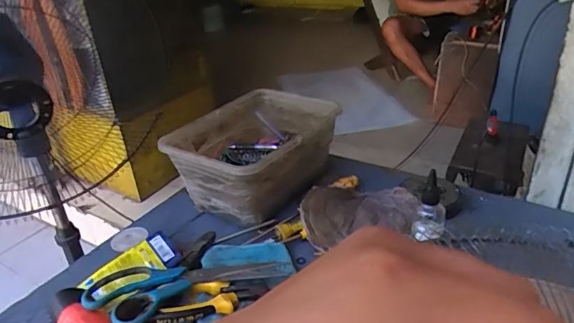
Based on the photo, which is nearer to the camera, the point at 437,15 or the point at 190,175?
the point at 190,175

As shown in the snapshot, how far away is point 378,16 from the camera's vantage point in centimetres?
254.8

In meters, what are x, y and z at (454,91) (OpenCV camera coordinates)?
(0.722, -0.302, 1.889)

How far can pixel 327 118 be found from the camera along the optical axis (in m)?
0.722

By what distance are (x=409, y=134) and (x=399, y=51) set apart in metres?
0.542

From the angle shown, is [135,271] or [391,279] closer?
[391,279]

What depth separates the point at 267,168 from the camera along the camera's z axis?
0.612 metres

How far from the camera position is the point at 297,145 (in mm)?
657

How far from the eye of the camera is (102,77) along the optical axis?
4.499ft

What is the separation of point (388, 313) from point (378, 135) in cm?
182.8

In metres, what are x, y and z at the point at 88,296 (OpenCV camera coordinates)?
(-0.225, 0.152, 0.497)

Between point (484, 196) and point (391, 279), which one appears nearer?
point (391, 279)

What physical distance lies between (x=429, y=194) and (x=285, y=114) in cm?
36.0

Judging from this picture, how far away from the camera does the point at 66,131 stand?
2.687 ft

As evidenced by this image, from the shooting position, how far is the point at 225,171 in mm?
600

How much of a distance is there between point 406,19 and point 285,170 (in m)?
1.855

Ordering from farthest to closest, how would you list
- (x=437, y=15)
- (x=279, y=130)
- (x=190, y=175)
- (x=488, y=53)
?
(x=437, y=15), (x=488, y=53), (x=279, y=130), (x=190, y=175)

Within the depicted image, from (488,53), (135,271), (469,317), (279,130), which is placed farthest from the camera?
(488,53)

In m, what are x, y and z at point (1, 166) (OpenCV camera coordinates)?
(-0.490, 0.009, 0.755)

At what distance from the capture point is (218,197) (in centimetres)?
65.1

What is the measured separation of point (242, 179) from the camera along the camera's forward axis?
1.960 feet

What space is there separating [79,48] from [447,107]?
147.7cm

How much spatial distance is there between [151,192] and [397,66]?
62.01 inches
